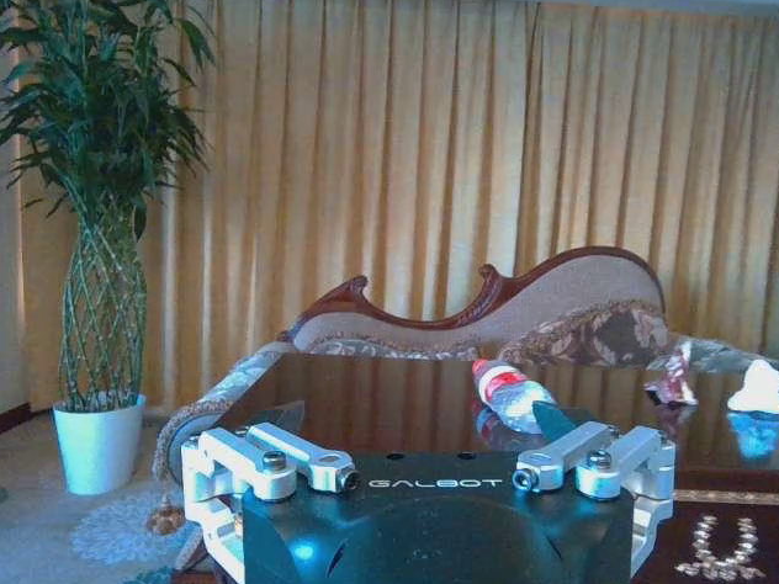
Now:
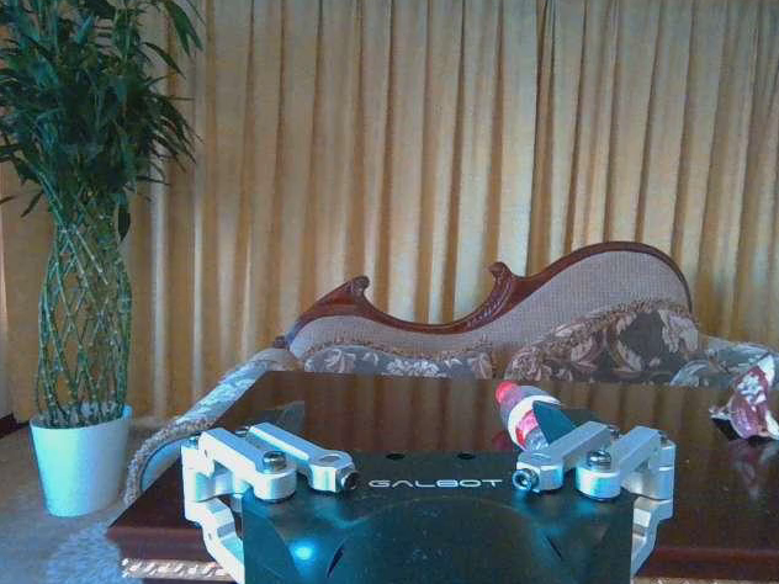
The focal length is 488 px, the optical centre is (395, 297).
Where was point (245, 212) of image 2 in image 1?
[251, 215]
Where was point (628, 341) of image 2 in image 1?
[603, 338]
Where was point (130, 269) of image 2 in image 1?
[145, 267]
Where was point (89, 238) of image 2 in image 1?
[109, 238]
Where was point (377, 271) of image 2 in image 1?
[375, 271]
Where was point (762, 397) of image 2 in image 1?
[680, 371]
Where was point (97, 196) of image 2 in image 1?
[118, 200]
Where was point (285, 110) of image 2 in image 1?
[290, 119]
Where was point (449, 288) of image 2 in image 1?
[442, 289]
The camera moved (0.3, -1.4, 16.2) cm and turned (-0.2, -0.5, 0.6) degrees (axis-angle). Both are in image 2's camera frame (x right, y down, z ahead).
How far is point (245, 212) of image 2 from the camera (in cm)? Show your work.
Match in image 1: (251, 215)
Lens distortion: small
With the camera's turn undone = (251, 215) rotated by (0.2, 0.5, -0.6) degrees = (255, 215)
Shift in x = 255 − 245 = 10 px
Pixels from centre = 255 − 395 = -140 px
Depth = (focal length × move right − pixels from centre × move ahead) / shift = (488 × 0.3 − (-140) × 16.2) / 10 = (146.4 − (-2268)) / 10 = 2414.4 / 10 = 241.4 cm
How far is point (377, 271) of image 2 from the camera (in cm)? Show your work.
Match in image 1: (375, 271)
Lens distortion: small
With the camera's turn undone = (375, 271) rotated by (0.2, 0.5, -0.6) degrees = (379, 269)
Shift in x = 379 − 377 = 2 px, too small to triangulate
Estimated depth ≈ 248.1 cm
